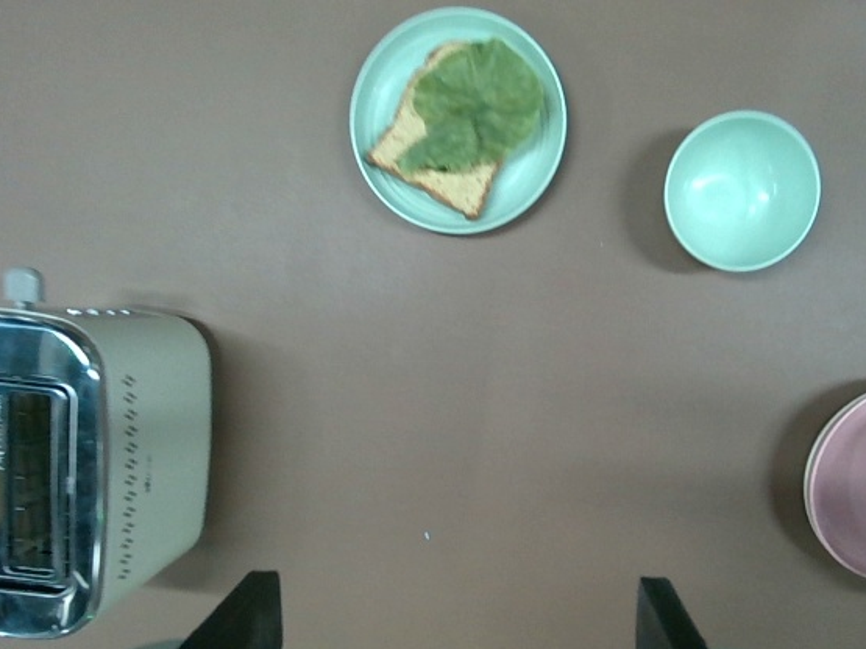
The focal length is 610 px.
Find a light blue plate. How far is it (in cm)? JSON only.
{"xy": [397, 58], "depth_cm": 55.5}
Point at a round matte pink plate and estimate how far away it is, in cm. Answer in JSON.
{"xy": [862, 453], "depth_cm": 57.4}
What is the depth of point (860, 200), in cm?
56.8
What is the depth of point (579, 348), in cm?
59.3
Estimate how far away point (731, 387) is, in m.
0.593
